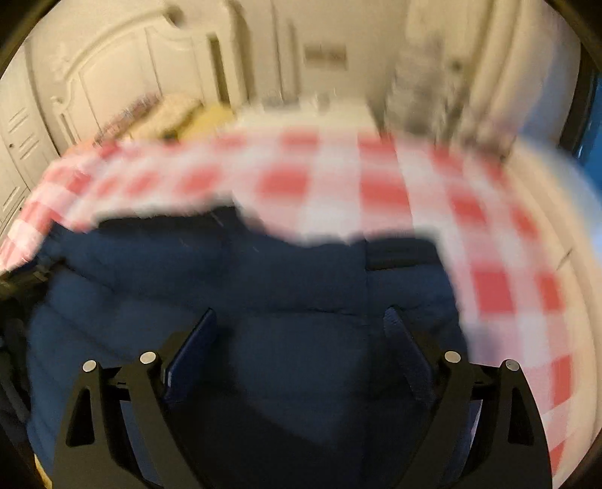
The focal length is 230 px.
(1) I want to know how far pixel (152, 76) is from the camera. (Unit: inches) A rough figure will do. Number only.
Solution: 28
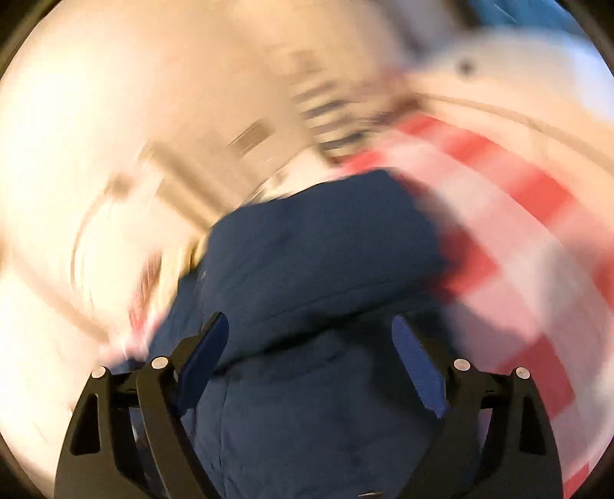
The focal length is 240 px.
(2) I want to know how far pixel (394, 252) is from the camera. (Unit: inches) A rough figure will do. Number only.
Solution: 7
